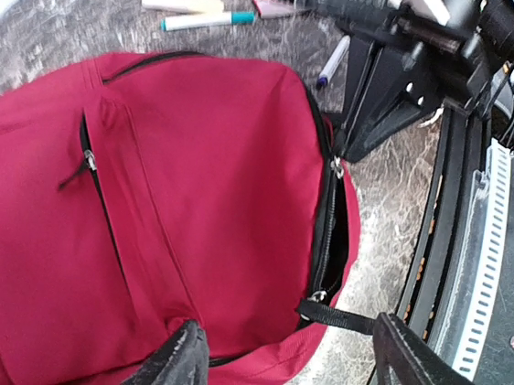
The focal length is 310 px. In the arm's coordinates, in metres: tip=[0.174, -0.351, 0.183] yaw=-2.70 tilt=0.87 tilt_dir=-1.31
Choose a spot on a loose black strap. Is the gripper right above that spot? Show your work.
Loose black strap: pixel (338, 316)
Going straight down, the gripper lands at: (253, 316)
Error right in the picture ≈ 0.039 m
Error up in the picture ≈ 0.001 m
Picture right, in the arm's axes = (cos(yaw), sin(yaw)) = (cos(-2.70), sin(-2.70)) = (-0.904, -0.427)
Picture up, in the arm's axes = (-sin(yaw), cos(yaw)) = (0.427, -0.904)
Move = error right · picture right + error up · picture up = 0.039 · (-0.904, -0.427) + 0.001 · (0.427, -0.904) = (-0.035, -0.018) m
New position = tip + move = (0.174, -0.351) + (-0.035, -0.018) = (0.139, -0.369) m
Length of the move = √((-0.035)² + (-0.018)²) = 0.039 m
Lined up (within 0.02 m)? 0.039 ≥ 0.02, so no
